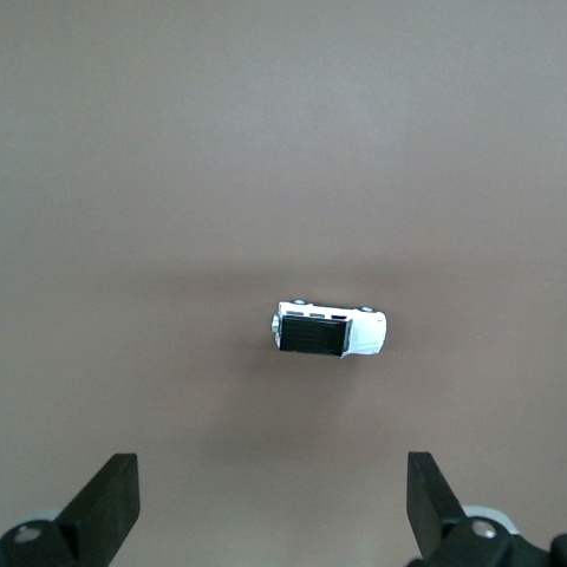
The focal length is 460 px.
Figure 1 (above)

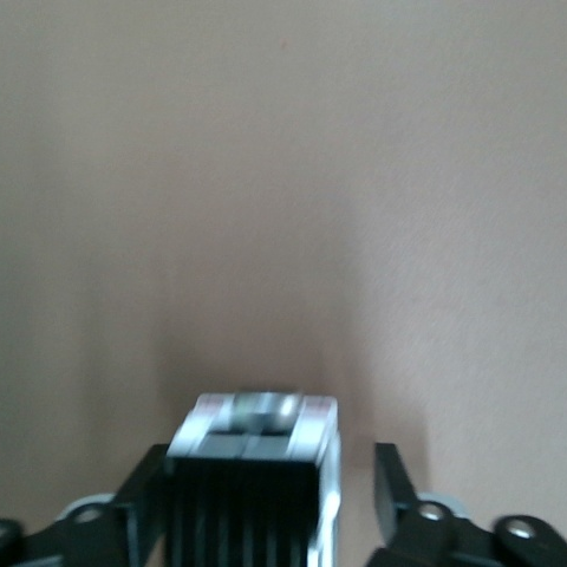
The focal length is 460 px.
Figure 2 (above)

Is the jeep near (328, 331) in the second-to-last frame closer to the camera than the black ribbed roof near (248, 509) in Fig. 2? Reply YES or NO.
NO
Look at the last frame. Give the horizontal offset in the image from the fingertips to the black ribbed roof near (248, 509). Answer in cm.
0.4 cm left
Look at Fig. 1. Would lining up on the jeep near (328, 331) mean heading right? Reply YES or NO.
YES
